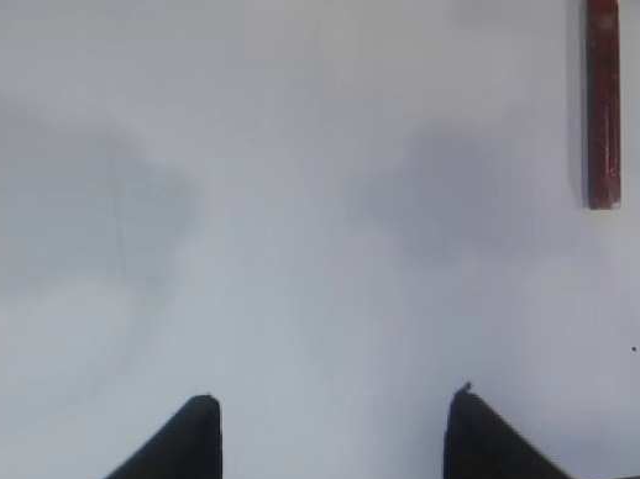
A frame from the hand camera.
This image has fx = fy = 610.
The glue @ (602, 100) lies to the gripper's right.
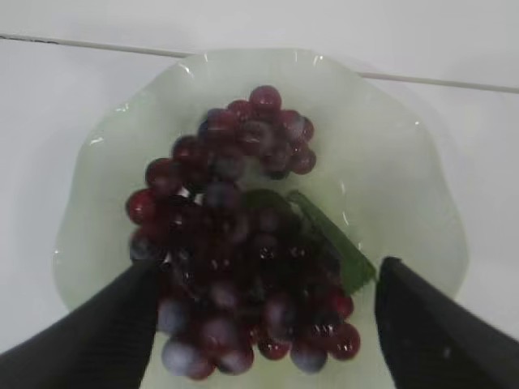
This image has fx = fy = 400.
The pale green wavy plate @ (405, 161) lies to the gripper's right.
